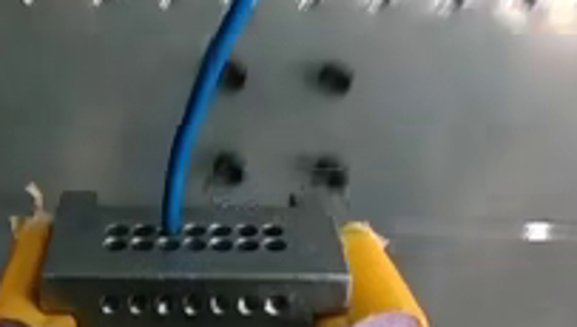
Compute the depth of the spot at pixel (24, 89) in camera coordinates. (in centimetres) Approximately 25.0 cm
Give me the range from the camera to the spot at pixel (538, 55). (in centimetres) Approximately 25.6 cm
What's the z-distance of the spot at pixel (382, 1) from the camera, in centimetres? Approximately 24.9 cm
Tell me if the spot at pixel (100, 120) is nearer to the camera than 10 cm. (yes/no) No
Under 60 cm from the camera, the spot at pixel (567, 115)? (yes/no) Yes
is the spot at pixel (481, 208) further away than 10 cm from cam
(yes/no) Yes
